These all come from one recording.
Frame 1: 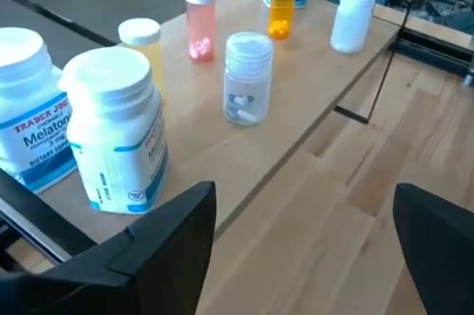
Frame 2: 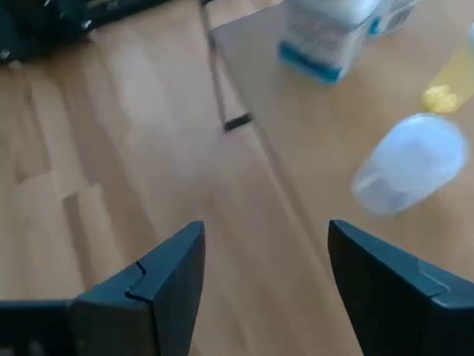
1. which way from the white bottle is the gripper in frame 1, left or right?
right
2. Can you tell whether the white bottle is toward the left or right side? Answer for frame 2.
right
